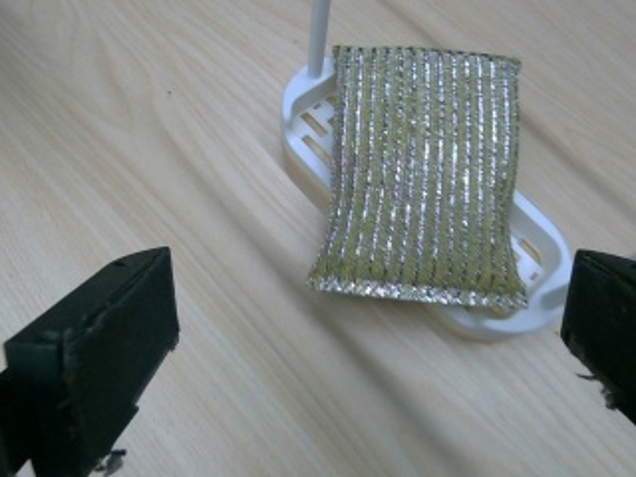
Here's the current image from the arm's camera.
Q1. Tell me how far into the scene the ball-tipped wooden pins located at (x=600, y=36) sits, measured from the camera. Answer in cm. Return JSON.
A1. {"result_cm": null}

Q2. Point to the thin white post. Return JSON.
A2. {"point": [317, 34]}

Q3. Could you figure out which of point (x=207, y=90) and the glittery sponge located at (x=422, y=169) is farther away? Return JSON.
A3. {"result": "point (x=207, y=90)"}

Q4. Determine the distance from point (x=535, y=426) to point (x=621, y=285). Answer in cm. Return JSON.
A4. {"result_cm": 14.6}

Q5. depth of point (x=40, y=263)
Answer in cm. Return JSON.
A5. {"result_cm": 20.7}

